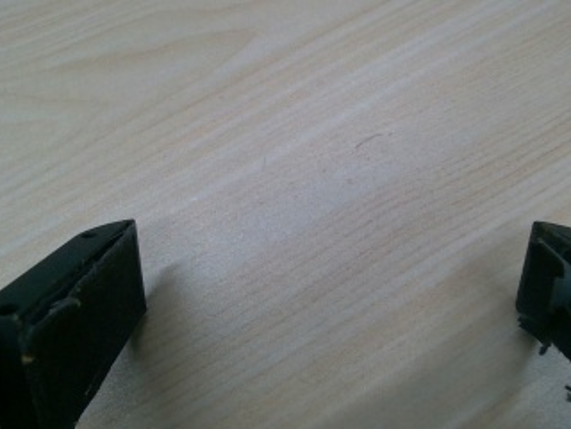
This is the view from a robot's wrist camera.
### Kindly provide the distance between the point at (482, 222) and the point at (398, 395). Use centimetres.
5.1

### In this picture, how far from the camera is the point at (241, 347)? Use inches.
3.7

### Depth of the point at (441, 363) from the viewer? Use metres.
0.090

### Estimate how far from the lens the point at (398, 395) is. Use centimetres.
8.7

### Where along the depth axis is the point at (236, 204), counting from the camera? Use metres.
0.110

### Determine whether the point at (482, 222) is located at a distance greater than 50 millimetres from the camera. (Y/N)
Y

